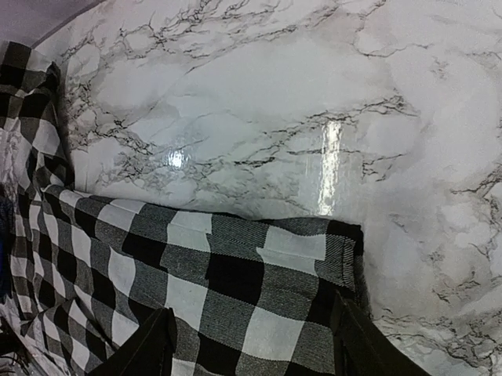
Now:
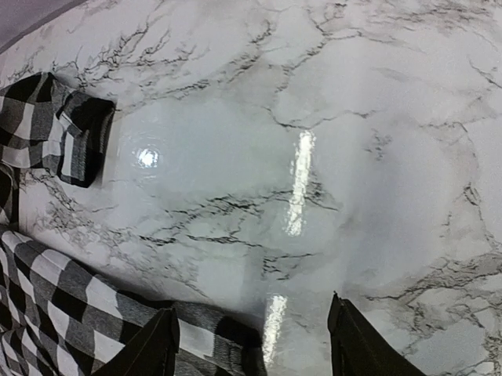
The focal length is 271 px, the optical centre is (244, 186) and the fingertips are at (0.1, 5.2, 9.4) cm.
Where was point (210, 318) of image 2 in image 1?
[318, 223]
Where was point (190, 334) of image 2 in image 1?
[297, 243]
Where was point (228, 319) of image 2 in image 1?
[336, 222]
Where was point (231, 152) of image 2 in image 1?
[325, 77]
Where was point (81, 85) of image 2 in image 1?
[158, 42]
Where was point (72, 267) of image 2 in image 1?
[149, 209]
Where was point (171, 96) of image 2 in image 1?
[262, 39]
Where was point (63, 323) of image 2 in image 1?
[128, 278]
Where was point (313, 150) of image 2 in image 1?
[391, 72]
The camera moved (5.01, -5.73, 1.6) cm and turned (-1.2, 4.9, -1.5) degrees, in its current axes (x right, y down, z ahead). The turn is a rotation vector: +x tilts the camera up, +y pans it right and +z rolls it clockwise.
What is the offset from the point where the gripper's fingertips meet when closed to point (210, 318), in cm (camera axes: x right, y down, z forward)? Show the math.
Match in image 1: (318, 223)
Lens distortion: too large to triangulate
Depth by eye ≈ 14.4 cm
Right of the camera ≈ -2.0 cm
Down from the camera ≈ 7.7 cm
Offset = (right, down, depth) − fingertips = (-2.0, 7.7, 14.4) − (0.1, 5.2, 9.4) = (-2.1, 2.5, 5.0) cm
Between the fingers? no
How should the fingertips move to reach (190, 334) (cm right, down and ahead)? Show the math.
Match in image 1: (297, 243)
Lens distortion: too large to triangulate
Depth by eye ≈ 14.3 cm
Right of the camera ≈ -3.2 cm
Down from the camera ≈ 8.9 cm
Offset = (right, down, depth) − fingertips = (-3.2, 8.9, 14.3) − (0.1, 5.2, 9.4) = (-3.3, 3.7, 4.9) cm
Between the fingers? no
